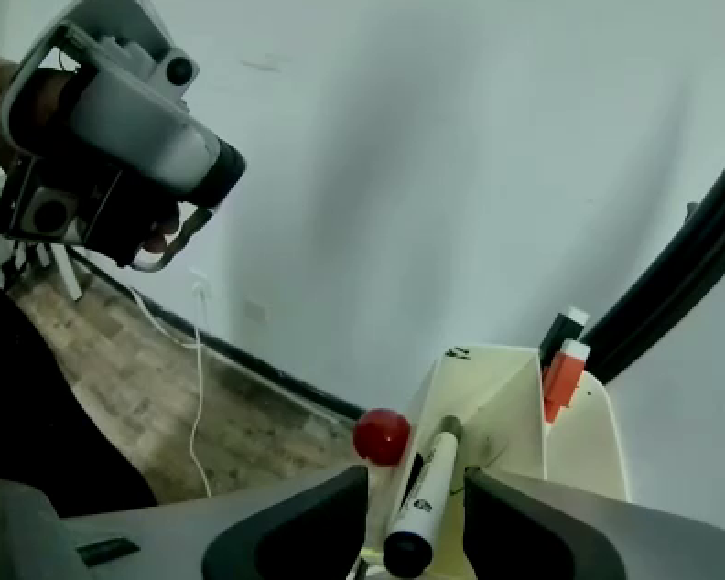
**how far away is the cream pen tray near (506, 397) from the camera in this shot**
13.6 cm

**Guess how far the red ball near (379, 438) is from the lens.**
12.4 cm

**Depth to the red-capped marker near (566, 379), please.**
10.4 cm

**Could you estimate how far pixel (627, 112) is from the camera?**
30.1 cm

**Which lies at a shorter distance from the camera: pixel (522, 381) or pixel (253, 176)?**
Pixel (522, 381)

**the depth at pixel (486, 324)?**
59.2 cm

